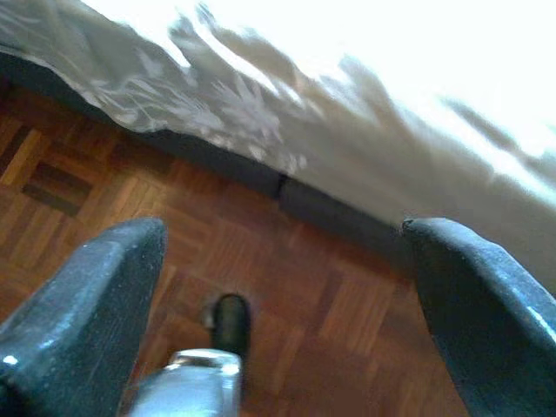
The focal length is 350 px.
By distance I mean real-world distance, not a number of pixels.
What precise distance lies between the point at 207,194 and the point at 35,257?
36.6 cm

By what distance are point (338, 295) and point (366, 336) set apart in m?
0.10

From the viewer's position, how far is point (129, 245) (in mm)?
75

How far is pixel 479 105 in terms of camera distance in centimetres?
30.8

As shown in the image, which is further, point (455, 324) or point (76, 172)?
point (76, 172)

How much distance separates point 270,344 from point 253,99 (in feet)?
1.66

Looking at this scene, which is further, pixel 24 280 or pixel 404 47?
pixel 24 280

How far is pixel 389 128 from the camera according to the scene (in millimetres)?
323

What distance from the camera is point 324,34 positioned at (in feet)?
1.03

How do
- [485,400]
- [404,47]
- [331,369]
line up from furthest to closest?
[331,369] → [404,47] → [485,400]

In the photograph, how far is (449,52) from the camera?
0.31 m

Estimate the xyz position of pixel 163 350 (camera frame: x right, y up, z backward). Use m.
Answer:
(-0.223, -0.275, -0.672)

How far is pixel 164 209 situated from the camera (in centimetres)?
71.4

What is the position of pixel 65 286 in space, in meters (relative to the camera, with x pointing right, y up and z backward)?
(-0.037, -0.014, -0.060)

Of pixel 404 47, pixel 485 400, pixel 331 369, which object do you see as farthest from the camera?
pixel 331 369

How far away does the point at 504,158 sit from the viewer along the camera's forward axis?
0.31 m

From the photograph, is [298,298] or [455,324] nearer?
[455,324]

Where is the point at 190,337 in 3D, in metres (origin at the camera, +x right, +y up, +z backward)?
(-0.172, -0.252, -0.679)

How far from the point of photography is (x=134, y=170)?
0.72 metres

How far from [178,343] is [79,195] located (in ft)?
1.19

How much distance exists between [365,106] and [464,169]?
111 millimetres

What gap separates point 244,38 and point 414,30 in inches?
6.12

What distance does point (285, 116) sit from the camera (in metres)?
0.35
